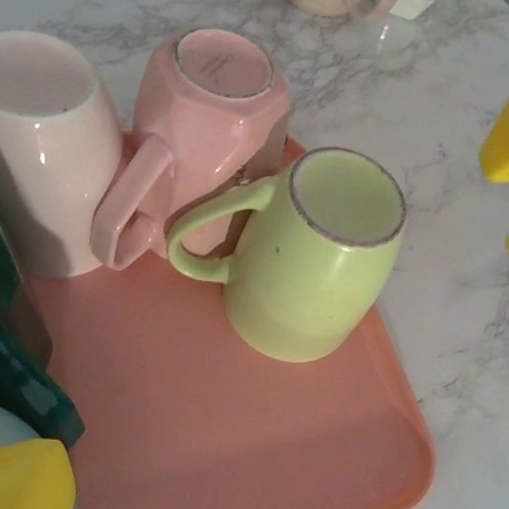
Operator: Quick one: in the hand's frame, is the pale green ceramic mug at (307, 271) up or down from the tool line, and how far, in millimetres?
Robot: Down: 26 millimetres.
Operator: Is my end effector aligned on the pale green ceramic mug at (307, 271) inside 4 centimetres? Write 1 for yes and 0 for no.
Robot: 1
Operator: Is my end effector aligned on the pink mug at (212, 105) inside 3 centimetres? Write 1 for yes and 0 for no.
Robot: 0
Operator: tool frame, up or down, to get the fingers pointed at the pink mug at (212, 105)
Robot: Up.
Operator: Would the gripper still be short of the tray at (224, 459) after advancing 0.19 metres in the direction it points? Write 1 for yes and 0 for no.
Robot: 0
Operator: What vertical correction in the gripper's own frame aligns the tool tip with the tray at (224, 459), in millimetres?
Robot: Down: 126 millimetres.
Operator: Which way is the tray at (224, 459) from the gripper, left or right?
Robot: Left.
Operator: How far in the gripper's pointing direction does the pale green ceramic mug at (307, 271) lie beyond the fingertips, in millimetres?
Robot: ~140 millimetres.
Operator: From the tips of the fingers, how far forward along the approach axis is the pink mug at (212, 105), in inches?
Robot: ~6.8 inches.
